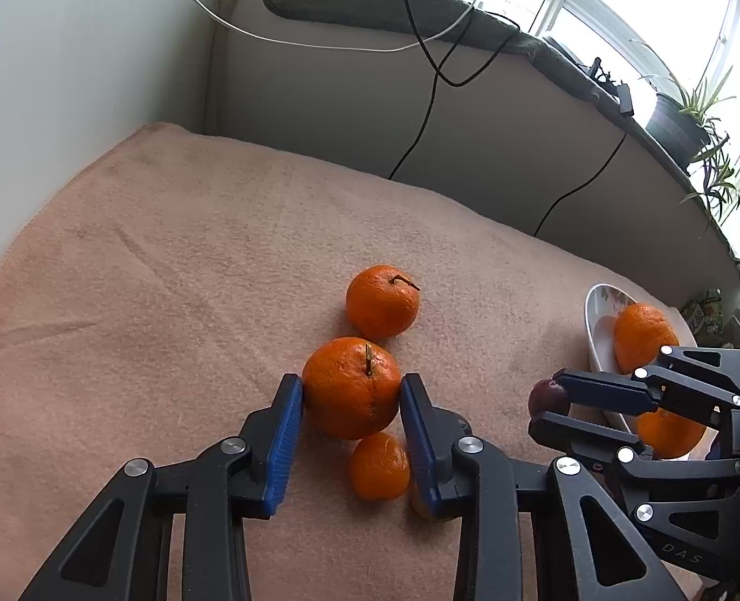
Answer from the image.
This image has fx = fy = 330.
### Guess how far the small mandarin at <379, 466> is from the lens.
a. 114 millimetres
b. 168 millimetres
a

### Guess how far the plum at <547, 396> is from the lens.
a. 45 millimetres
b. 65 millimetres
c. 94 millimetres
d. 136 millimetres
d

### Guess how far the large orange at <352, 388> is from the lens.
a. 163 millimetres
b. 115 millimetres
b

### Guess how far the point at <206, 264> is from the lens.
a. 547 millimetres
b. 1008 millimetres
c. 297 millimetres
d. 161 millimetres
d

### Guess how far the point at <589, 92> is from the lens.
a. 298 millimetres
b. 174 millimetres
a

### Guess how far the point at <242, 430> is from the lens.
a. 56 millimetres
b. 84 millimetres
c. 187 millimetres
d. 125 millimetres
b

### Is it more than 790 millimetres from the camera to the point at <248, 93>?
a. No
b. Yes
a

